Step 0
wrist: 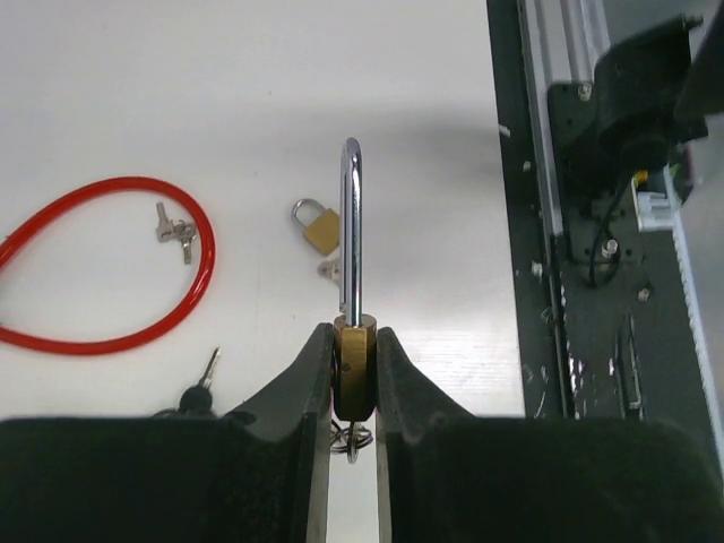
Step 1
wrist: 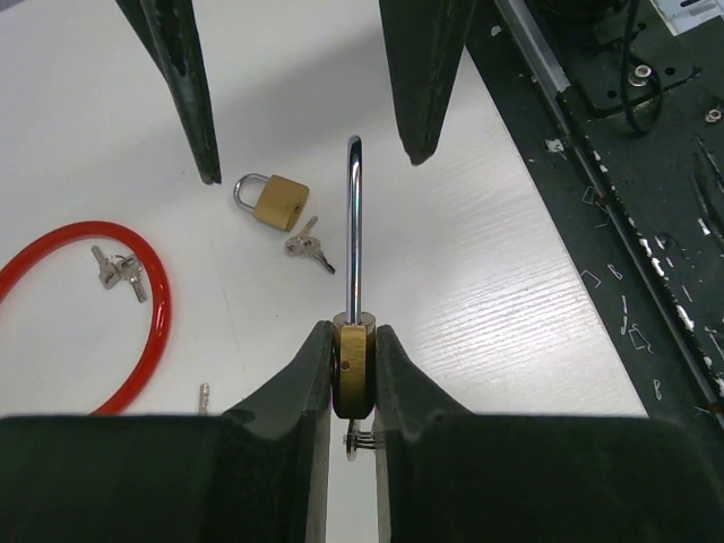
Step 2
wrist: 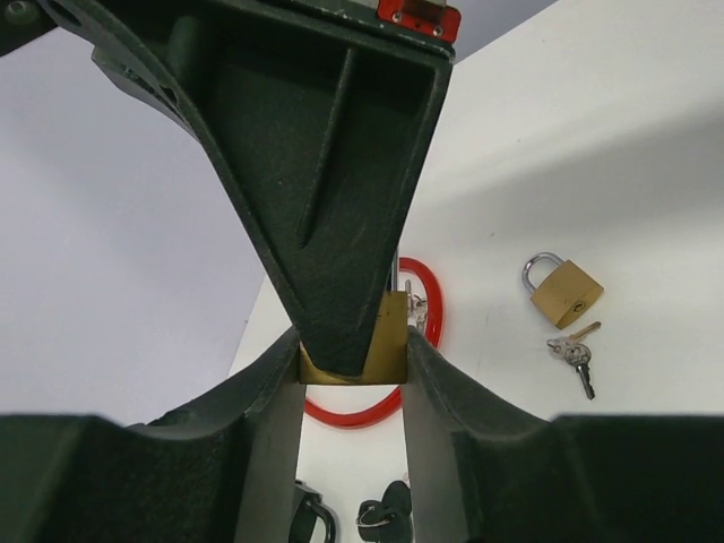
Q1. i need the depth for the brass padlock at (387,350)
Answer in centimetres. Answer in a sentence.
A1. The z-distance from the camera to the brass padlock at (387,350) is 12.5 centimetres.

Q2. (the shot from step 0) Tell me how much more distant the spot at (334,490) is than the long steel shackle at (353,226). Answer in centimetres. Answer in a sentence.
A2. How much farther the spot at (334,490) is than the long steel shackle at (353,226) from the camera: 23.6 centimetres.

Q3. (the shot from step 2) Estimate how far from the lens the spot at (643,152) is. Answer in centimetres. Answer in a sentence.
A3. The image puts the spot at (643,152) at a depth of 29.0 centimetres.

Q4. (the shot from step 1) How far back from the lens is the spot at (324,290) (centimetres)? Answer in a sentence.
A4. Looking through the camera, the spot at (324,290) is about 31.7 centimetres away.

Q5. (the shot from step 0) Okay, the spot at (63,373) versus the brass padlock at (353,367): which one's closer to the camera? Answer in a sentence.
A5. In the comparison between the spot at (63,373) and the brass padlock at (353,367), the closer to the camera is the brass padlock at (353,367).

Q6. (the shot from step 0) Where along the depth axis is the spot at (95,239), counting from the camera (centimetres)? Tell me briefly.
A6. The spot at (95,239) sits 41.3 centimetres from the camera.

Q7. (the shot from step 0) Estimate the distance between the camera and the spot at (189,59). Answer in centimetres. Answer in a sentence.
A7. The z-distance from the camera to the spot at (189,59) is 46.6 centimetres.

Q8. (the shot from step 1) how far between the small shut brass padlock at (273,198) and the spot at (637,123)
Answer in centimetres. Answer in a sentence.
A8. The Euclidean distance from the small shut brass padlock at (273,198) to the spot at (637,123) measures 25.8 centimetres.

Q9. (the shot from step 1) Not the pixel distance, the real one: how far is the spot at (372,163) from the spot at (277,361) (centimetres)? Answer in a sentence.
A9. A straight line from the spot at (372,163) to the spot at (277,361) would be 16.1 centimetres long.

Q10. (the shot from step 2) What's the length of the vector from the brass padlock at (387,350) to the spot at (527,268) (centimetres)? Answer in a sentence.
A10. Between the brass padlock at (387,350) and the spot at (527,268), the distance is 22.7 centimetres.

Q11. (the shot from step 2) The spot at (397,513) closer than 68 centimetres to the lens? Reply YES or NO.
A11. YES

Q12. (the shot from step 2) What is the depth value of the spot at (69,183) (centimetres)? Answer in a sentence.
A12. The distance between the camera and the spot at (69,183) comes out to 56.5 centimetres.

